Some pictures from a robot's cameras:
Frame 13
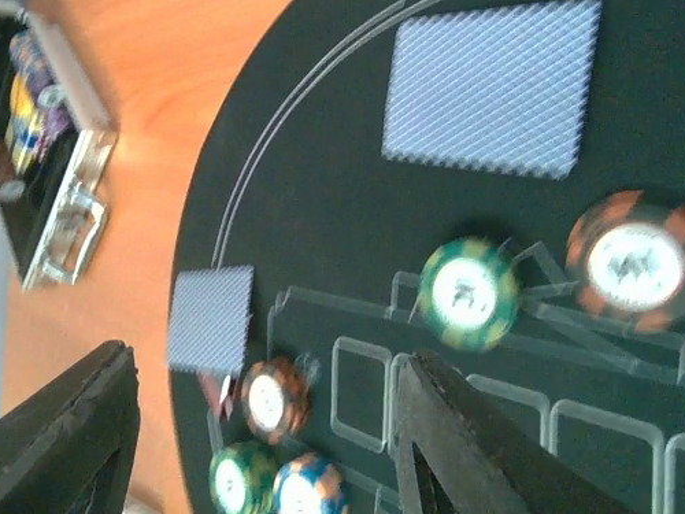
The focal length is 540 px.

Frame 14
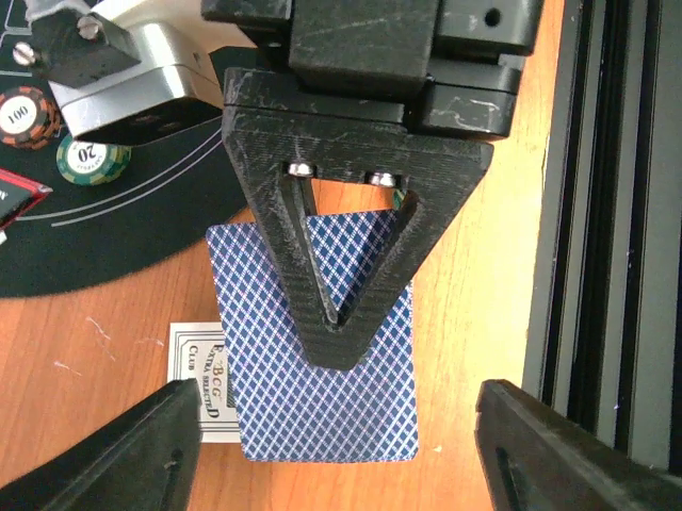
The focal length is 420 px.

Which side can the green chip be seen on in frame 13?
Right
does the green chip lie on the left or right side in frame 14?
Left
